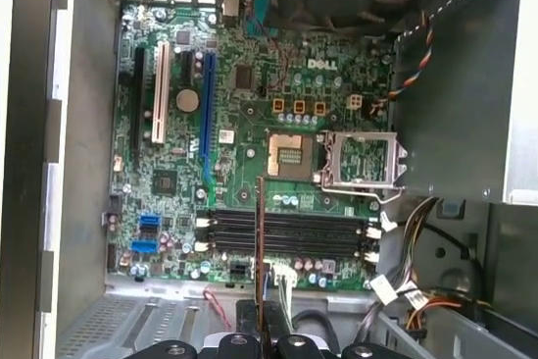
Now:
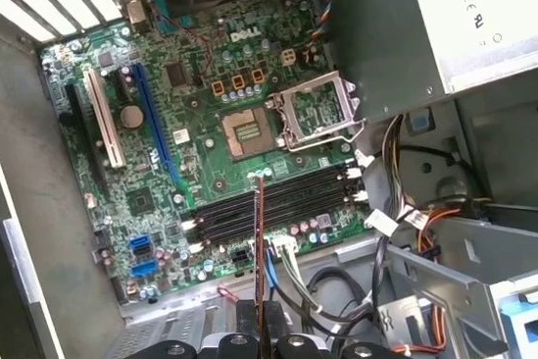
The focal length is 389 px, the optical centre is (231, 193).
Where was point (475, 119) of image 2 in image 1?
[503, 225]
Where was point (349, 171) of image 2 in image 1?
[370, 229]
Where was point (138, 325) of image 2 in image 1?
[117, 297]
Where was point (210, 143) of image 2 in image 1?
[251, 153]
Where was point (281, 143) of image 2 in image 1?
[317, 179]
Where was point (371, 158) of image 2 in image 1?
[394, 225]
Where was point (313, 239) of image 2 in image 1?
[311, 279]
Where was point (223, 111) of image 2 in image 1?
[275, 128]
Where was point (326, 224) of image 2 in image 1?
[330, 270]
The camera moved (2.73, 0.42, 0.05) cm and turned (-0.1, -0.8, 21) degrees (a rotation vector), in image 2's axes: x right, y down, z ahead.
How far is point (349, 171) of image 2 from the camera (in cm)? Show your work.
Match in image 1: (370, 229)
Lens distortion: small
With the camera's turn undone = (370, 229) rotated by (0.1, 0.8, -21) degrees = (380, 175)
Disparity in x = 380 - 349 = 31 px
Pixels from centre = 380 - 231 = 149 px
Depth = (focal length × move right - pixels from centre × move ahead) / disparity = (389 × 2.73 - 149 × 0.05) / 31 = (1061.97 - 7.45) / 31 = 1054.52 / 31 = 34.0 cm
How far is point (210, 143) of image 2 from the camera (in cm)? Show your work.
Match in image 1: (251, 153)
Lens distortion: small
With the camera's turn undone = (251, 153) rotated by (0.1, 0.8, -21) degrees = (241, 147)
Disparity in x = 241 - 210 = 31 px
Pixels from centre = 241 - 231 = 10 px
Depth = (focal length × move right - pixels from centre × move ahead) / disparity = (389 × 2.73 - 10 × 0.05) / 31 = (1061.97 - 0.5) / 31 = 1061.47 / 31 = 34.2 cm
